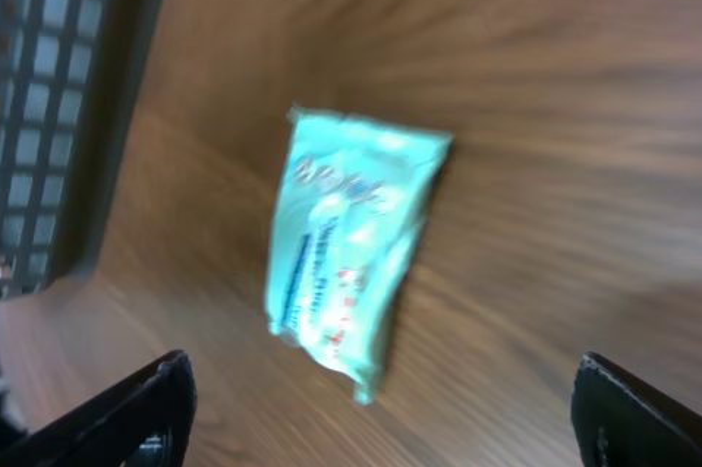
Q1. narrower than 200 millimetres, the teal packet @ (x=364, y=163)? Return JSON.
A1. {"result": true}

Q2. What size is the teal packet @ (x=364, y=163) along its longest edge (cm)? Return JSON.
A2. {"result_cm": 11.2}

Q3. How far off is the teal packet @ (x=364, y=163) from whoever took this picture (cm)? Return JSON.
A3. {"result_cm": 21.9}

